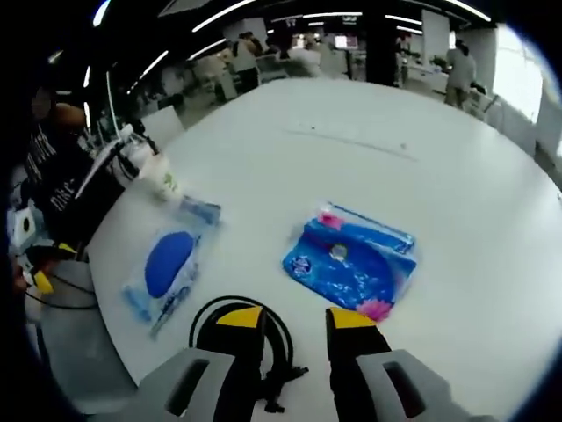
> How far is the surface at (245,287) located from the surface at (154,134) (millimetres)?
1940
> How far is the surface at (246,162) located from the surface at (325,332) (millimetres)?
320
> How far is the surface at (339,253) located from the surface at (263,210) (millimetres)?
124
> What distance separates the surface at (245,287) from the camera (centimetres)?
20.0
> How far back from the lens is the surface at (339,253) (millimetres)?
198
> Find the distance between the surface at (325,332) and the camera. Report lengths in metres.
0.158
